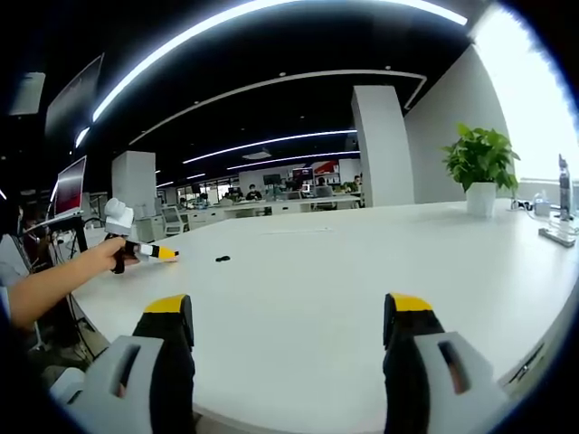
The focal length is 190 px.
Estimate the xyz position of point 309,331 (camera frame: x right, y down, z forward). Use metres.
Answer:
(0.020, 0.111, 0.161)

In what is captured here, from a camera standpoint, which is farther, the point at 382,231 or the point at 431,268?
the point at 382,231

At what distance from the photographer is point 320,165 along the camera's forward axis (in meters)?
4.985

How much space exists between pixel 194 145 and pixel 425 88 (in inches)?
219.52

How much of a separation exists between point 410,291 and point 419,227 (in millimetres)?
494

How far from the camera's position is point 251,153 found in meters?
4.995

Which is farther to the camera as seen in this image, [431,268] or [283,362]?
[431,268]

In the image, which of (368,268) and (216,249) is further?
(216,249)

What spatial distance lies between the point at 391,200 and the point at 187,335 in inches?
118.51

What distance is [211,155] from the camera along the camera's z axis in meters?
4.843

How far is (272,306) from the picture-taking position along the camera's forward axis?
218 millimetres

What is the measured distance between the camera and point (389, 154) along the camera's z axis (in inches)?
101.94

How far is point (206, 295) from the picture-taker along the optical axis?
0.255 m

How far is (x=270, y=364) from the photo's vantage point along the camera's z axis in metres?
0.117

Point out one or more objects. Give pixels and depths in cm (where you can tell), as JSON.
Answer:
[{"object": "potted plant", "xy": [480, 163]}, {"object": "table", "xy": [362, 271], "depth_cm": 29.9}]

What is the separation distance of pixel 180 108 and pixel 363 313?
411.2 cm

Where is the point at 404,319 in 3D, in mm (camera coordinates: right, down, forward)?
(53, 47, 67)

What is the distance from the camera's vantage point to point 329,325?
0.547 feet
